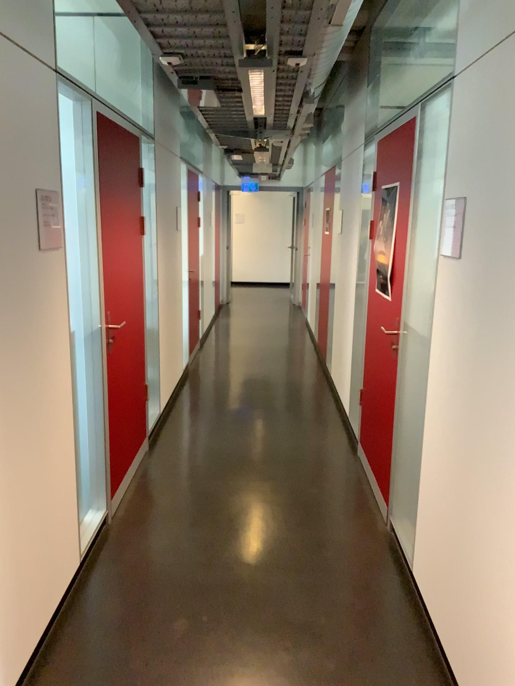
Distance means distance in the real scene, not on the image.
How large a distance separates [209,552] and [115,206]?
6.05ft

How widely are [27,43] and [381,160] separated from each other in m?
1.94

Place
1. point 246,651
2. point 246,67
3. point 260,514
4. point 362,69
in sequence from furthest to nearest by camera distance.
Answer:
point 362,69
point 260,514
point 246,67
point 246,651

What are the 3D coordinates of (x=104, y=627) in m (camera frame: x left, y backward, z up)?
(0.61, -2.30, -1.17)

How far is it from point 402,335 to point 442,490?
989 millimetres

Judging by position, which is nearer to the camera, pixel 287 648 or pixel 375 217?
pixel 287 648

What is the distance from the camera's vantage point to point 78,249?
2.47 metres

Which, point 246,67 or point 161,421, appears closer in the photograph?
point 246,67

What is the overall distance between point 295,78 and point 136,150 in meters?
1.11

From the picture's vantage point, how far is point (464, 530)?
191 cm

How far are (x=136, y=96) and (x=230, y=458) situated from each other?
8.14 ft

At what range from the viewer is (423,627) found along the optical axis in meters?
2.29

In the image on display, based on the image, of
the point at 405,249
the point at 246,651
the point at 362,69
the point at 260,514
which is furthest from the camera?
the point at 362,69

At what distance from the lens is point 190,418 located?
183 inches

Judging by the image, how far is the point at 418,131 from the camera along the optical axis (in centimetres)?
282

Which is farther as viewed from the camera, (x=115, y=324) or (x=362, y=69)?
(x=362, y=69)

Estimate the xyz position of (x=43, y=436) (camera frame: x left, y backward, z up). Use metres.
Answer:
(0.77, -2.08, -0.37)

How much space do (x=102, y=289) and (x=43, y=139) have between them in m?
0.92

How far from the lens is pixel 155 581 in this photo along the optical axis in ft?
8.49

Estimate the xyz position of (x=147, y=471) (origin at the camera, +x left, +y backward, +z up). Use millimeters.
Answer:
(702, -3701, -879)

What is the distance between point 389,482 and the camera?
3.09 metres

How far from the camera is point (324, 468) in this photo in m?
3.78

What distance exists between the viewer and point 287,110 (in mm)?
3477
